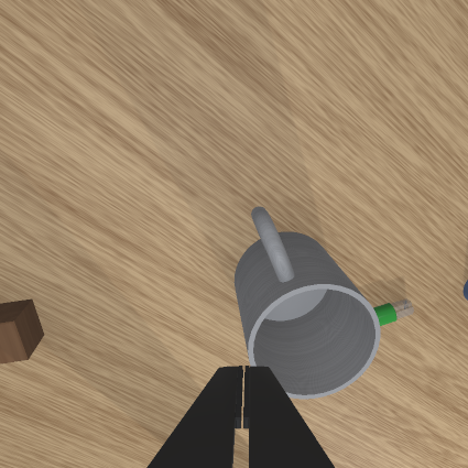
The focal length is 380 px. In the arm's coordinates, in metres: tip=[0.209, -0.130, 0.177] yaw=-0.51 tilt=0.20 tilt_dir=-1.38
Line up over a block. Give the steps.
Block: pixel (4, 333)
Where the gripper would land: (222, 243)
Gap right in the image ≈ -0.145 m
Gap up in the image ≈ -0.042 m
Image right, in the arm's axes = (cos(yaw), sin(yaw)) = (cos(-0.51), sin(-0.51)) = (0.873, -0.488)
Image up, in the arm's axes = (-sin(yaw), cos(yaw)) = (0.488, 0.873)
Move = gap right × image right + gap up × image up = -0.145 × (0.873, -0.488) + (-0.042) × (0.488, 0.873) = (-0.147, 0.034) m
Goal = tip + move = (0.209, -0.130) + (-0.147, 0.034) = (0.062, -0.096) m
Distance to move = √((-0.147)² + 0.034²) = 0.151 m
Lined up already (within 0.02 m)? 0.151 ≥ 0.02, so no
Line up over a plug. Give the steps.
Plug: pixel (393, 311)
Where the gripper would land: (222, 243)
Gap right in the image ≈ 0.133 m
Gap up in the image ≈ -0.062 m
Image right, in the arm's axes = (cos(yaw), sin(yaw)) = (cos(-0.51), sin(-0.51)) = (0.873, -0.488)
Image up, in the arm's axes = (-sin(yaw), cos(yaw)) = (0.488, 0.873)
Move = gap right × image right + gap up × image up = 0.133 × (0.873, -0.488) + (-0.062) × (0.488, 0.873) = (0.086, -0.119) m
Goal = tip + move = (0.209, -0.130) + (0.086, -0.119) = (0.295, -0.249) m
Distance to move = √(0.086² + (-0.119)²) = 0.147 m
Lined up already (within 0.02 m)? 0.147 ≥ 0.02, so no
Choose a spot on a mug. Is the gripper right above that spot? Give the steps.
Mug: pixel (308, 323)
Where the gripper would land: (222, 243)
Gap right in the image ≈ 0.063 m
Gap up in the image ≈ -0.063 m
Image right, in the arm's axes = (cos(yaw), sin(yaw)) = (cos(-0.51), sin(-0.51)) = (0.873, -0.488)
Image up, in the arm's axes = (-sin(yaw), cos(yaw)) = (0.488, 0.873)
Move = gap right × image right + gap up × image up = 0.063 × (0.873, -0.488) + (-0.063) × (0.488, 0.873) = (0.024, -0.086) m
Goal = tip + move = (0.209, -0.130) + (0.024, -0.086) = (0.233, -0.216) m
Distance to move = √(0.024² + (-0.086)²) = 0.089 m
Lined up (within 0.02 m)? 0.089 ≥ 0.02, so no
